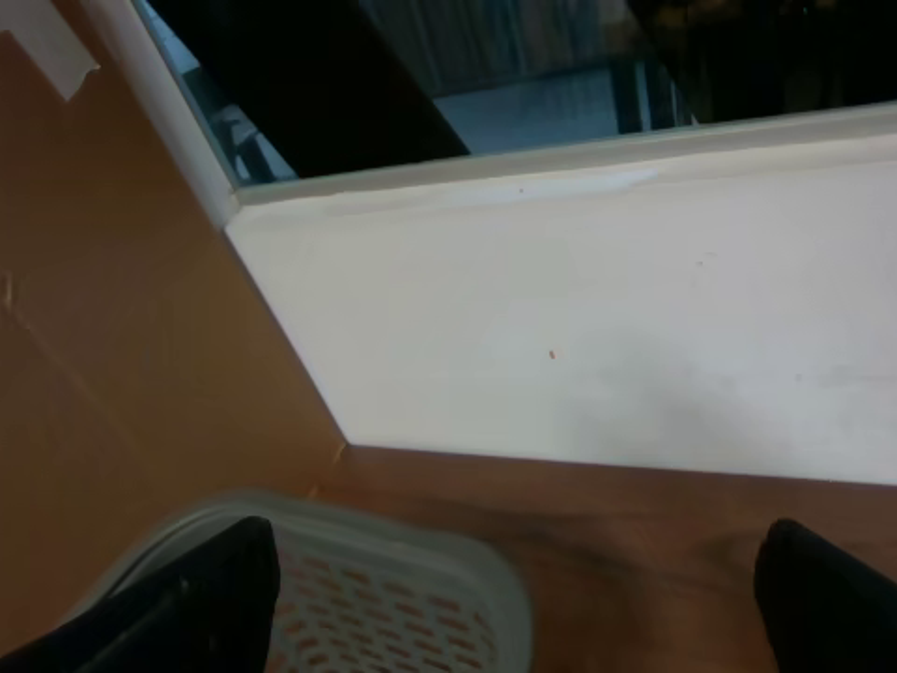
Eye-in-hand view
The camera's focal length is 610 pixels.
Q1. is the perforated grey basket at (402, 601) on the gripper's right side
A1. Nope

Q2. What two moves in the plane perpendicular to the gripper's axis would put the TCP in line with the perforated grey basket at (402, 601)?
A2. It's 7.2cm to the left and 25.8cm down in the gripper's frame.

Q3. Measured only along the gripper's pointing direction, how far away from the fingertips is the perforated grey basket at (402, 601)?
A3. 20.9cm in the pointing direction.

